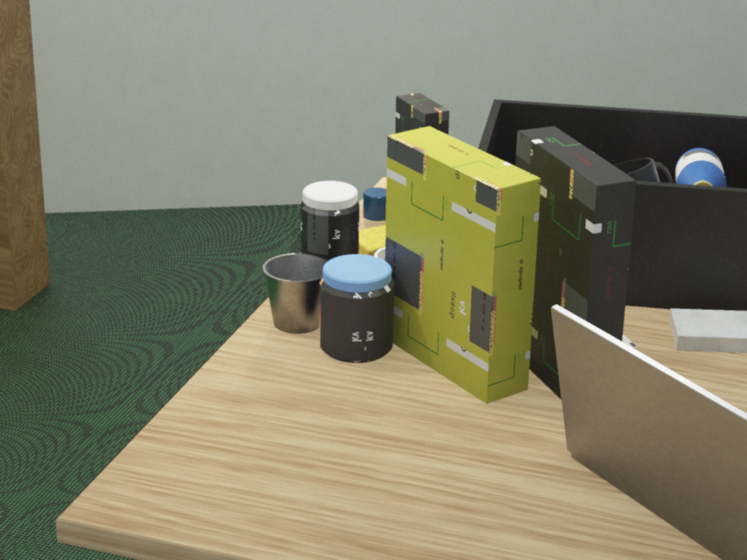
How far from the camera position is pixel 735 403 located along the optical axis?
6.235 ft

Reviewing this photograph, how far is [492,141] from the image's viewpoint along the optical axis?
2246mm

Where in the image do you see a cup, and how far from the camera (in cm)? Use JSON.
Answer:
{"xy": [295, 291], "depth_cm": 201.1}

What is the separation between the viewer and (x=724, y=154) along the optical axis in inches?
91.70

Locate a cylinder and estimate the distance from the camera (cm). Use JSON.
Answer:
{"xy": [374, 204], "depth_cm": 237.2}

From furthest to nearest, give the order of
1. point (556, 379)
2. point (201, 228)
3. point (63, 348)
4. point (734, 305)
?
point (201, 228), point (63, 348), point (734, 305), point (556, 379)

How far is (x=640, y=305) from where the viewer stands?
2.132m

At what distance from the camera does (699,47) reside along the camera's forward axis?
4.808 m

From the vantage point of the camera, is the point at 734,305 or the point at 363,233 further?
the point at 363,233

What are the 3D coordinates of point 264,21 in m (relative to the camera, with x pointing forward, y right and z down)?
(4.603, -0.306, -0.726)

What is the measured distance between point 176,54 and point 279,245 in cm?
61.4

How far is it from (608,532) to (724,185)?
26.49 inches

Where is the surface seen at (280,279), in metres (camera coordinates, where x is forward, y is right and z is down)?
(2.008, -0.114, 0.000)

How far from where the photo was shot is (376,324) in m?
1.957

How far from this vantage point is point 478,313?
1.860 m

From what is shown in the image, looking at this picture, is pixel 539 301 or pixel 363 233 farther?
pixel 363 233

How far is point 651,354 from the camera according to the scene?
2.012m

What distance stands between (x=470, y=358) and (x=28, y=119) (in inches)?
95.71

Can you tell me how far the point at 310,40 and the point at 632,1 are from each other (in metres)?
0.935
